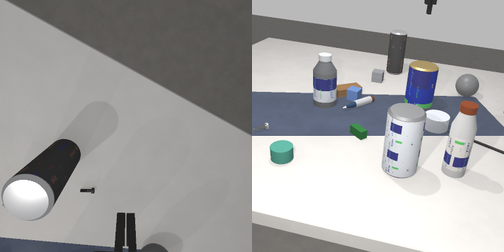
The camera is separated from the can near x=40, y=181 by 7 in.
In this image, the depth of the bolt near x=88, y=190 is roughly 13 in.
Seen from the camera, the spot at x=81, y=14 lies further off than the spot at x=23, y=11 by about 31 in.
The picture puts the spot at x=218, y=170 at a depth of 13 in.
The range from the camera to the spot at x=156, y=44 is 43 in.
